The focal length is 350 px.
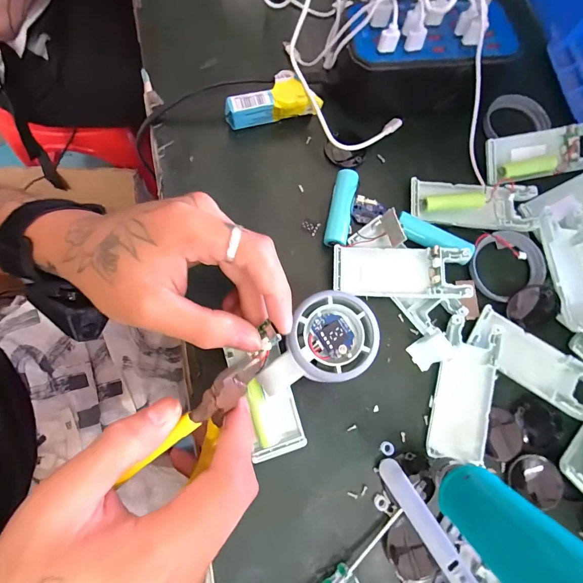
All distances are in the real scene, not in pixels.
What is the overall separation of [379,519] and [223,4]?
483 millimetres

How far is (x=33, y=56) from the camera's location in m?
0.519

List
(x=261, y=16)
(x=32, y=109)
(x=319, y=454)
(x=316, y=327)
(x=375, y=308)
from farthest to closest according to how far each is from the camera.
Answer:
(x=32, y=109) → (x=261, y=16) → (x=375, y=308) → (x=319, y=454) → (x=316, y=327)

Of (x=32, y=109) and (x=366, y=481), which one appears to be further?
(x=32, y=109)

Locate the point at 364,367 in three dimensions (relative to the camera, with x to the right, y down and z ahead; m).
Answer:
(0.046, 0.048, 0.220)

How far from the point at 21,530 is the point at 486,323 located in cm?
30.9

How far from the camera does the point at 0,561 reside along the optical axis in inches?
6.23

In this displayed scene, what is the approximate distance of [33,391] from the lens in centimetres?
39.1

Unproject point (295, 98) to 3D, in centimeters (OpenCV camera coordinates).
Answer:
(0.4, -16.6, 30.1)

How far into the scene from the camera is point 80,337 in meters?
0.255

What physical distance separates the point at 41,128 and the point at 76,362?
536 millimetres

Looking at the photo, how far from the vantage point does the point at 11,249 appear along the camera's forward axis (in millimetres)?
225

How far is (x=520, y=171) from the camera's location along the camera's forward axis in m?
0.307

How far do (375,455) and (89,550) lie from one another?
0.592ft

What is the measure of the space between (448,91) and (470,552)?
36.4 centimetres

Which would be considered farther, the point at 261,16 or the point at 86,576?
the point at 261,16

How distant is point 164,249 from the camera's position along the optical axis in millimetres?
182

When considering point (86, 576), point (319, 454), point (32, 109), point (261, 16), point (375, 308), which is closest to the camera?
point (86, 576)

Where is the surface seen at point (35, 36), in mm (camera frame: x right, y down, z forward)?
(-376, -374, 511)

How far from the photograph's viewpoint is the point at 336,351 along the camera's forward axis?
0.737 ft

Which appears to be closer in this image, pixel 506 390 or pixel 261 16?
pixel 506 390

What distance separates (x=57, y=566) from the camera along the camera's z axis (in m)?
0.147

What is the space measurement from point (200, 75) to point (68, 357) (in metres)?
0.338
